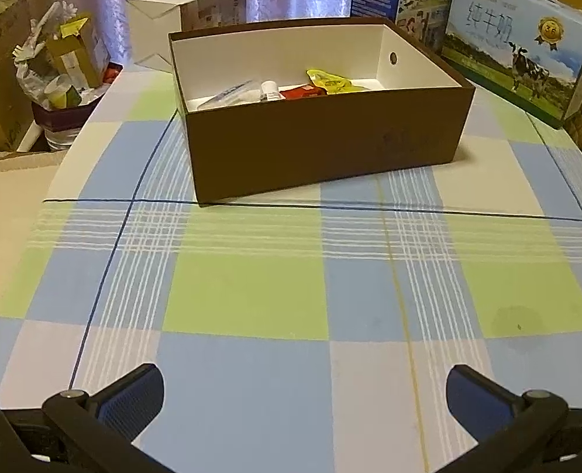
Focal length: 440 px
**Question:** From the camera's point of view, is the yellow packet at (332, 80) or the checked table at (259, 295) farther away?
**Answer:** Between the yellow packet at (332, 80) and the checked table at (259, 295), the one that lies farther from the camera is the yellow packet.

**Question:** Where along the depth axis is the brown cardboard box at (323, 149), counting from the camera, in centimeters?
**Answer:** The z-distance from the camera to the brown cardboard box at (323, 149) is 47.6 centimeters.

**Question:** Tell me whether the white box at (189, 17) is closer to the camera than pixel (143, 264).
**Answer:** No.

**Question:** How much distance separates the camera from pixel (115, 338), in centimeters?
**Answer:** In this image, the depth of pixel (115, 338) is roughly 35.8 centimeters.

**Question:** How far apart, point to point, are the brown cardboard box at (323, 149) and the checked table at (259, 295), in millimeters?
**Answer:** In the real scene, the brown cardboard box at (323, 149) and the checked table at (259, 295) are separated by 181 millimeters, point to point.

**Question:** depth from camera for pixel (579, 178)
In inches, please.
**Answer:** Pixel (579, 178) appears at a camera distance of 22.0 inches.

